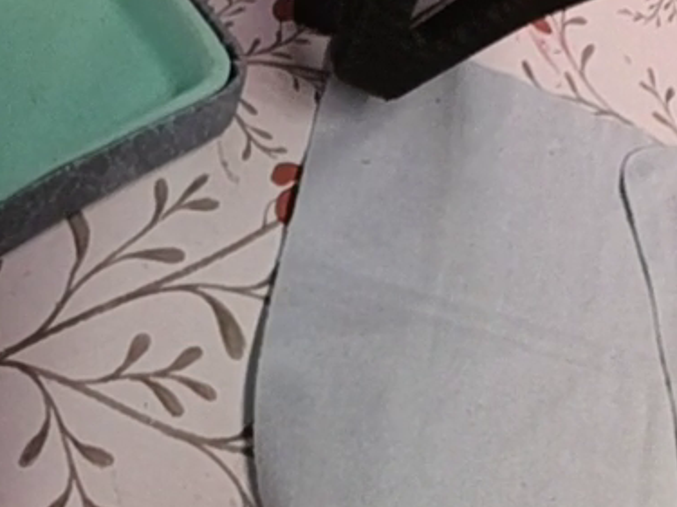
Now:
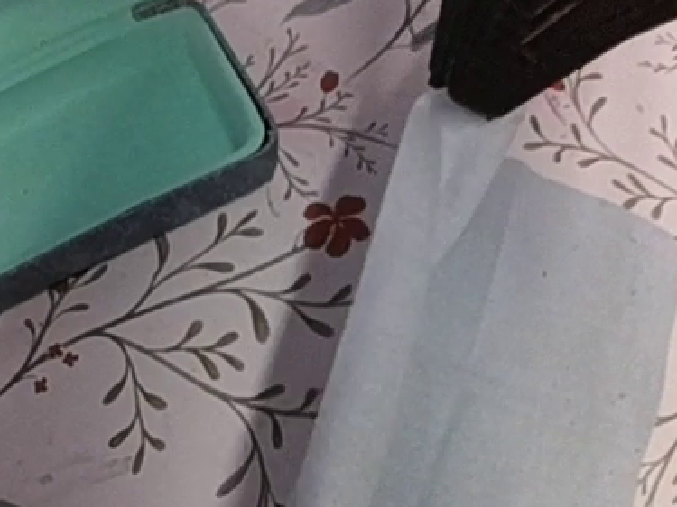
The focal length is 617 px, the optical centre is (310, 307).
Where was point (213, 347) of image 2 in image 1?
[169, 370]
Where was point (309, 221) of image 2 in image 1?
[280, 186]
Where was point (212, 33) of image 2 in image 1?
out of view
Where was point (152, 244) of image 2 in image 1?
[64, 227]
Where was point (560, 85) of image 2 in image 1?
[546, 26]
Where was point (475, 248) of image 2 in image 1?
[486, 218]
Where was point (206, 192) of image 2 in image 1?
[149, 147]
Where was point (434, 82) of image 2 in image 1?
moved
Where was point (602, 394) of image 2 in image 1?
[635, 385]
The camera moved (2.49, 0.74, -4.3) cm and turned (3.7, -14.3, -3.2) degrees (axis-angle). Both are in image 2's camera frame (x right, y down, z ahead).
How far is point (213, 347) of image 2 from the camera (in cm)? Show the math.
In image 1: (169, 370)
Lens distortion: small
Without the rotation = (169, 370) rotated by (-3.7, 14.3, 3.2) degrees = (321, 405)
Disparity in x = 321 - 213 = 108 px
Pixels from centre = 321 - 310 = 11 px
Depth = (focal length * move right - pixels from centre * move ahead) / disparity = (617 * 2.49 - 11 * (-4.3)) / 108 = (1536.33 - (-47.3)) / 108 = 1583.63 / 108 = 14.7 cm
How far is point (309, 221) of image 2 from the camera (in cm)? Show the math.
In image 1: (280, 186)
Lens distortion: small
Without the rotation = (280, 186) rotated by (-3.7, 14.3, 3.2) degrees = (441, 228)
Disparity in x = 441 - 309 = 132 px
Pixels from centre = 441 - 310 = 131 px
Depth = (focal length * move right - pixels from centre * move ahead) / disparity = (617 * 2.49 - 131 * (-4.3)) / 132 = (1536.33 - (-563.3)) / 132 = 2099.63 / 132 = 15.9 cm
